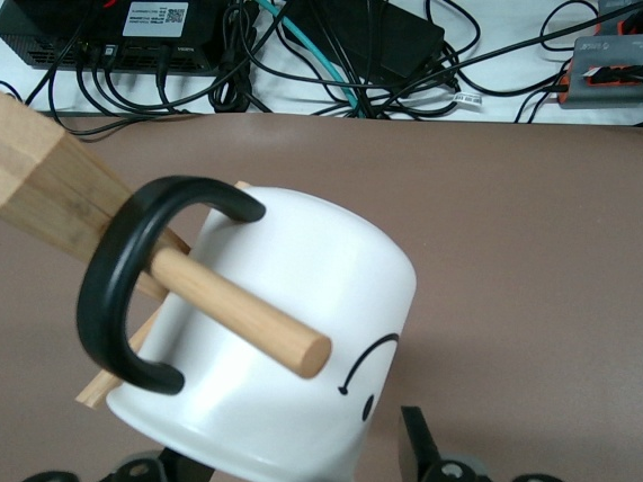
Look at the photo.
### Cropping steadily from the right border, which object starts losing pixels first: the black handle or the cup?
the cup

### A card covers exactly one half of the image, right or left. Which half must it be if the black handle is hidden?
left

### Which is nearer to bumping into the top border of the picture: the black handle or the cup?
the black handle

